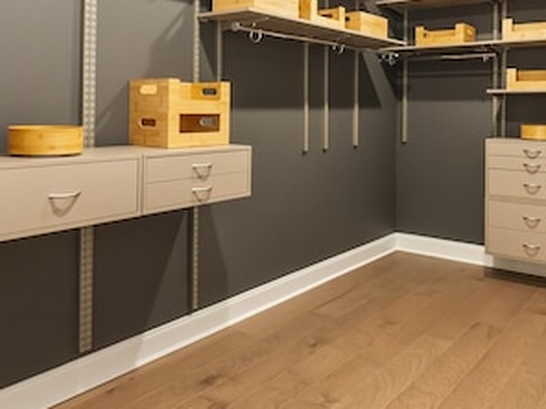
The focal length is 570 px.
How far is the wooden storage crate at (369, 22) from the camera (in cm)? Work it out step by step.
Edges: (345, 18), (389, 29)
True span ≈ 29.3 cm
Span in the image = √((389 − 345)² + (29 − 18)²) = 45 px
Distance from the camera = focal length × true span / span in the image = 570 × 29.3 / 45 = 371.1 cm
